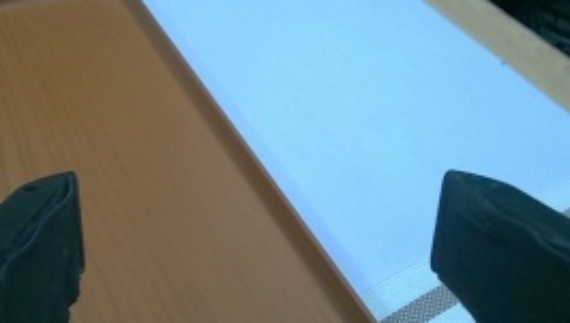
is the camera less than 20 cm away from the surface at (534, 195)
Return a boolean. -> false
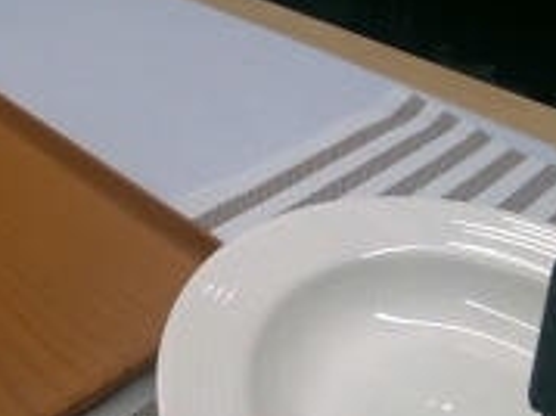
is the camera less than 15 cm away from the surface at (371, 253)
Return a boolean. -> false
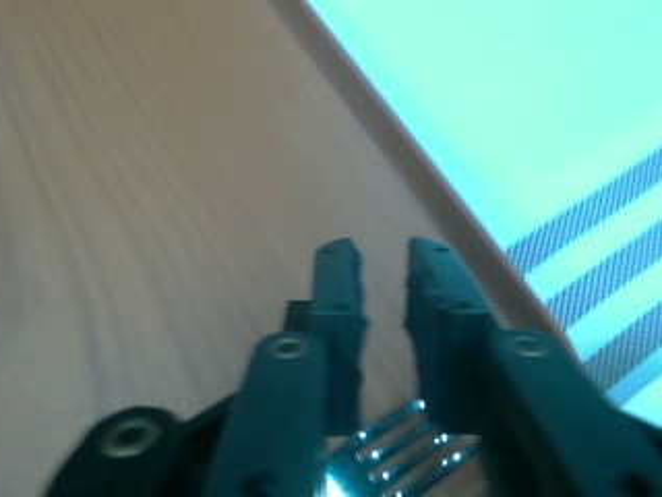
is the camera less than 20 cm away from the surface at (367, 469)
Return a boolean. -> true
